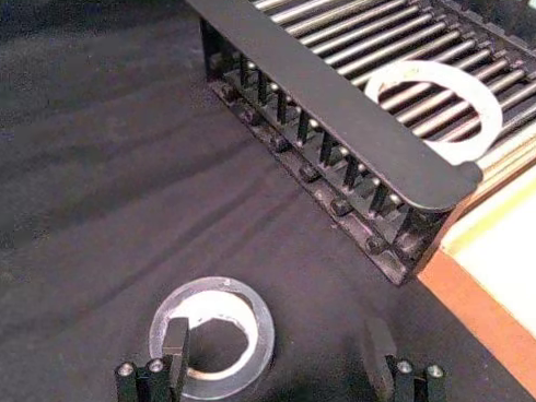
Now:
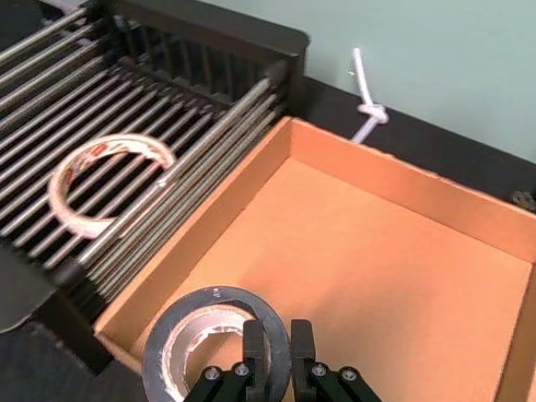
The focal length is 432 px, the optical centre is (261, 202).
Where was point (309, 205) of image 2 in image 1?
out of view
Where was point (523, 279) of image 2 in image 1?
out of view
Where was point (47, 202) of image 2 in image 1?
hidden
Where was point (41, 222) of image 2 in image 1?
hidden
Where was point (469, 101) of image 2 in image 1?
out of view
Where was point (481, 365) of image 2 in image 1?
out of view
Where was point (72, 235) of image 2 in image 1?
hidden
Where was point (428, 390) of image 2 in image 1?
out of view
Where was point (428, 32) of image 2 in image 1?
out of view
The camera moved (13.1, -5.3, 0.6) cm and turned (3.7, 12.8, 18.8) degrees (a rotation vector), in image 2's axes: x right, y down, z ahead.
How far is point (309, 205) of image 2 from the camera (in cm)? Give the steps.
In image 1: out of view, so can't triangulate
Depth ~ 31.6 cm
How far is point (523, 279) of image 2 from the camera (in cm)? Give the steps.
In image 1: out of view, so can't triangulate
Depth ~ 27.2 cm
